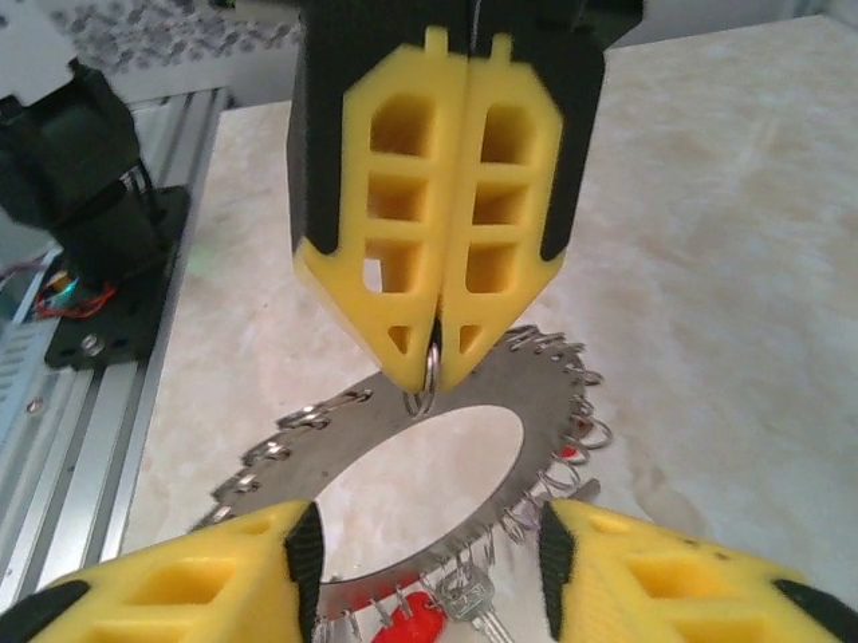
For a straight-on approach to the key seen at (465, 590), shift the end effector 17 mm to the right and 142 mm down.
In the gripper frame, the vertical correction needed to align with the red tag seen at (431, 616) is 141 mm down.
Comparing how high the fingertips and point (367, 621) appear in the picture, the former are higher.
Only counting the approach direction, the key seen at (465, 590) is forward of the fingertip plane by 96 mm.
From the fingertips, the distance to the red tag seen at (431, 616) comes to 163 mm.
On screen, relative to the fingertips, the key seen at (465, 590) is lower.
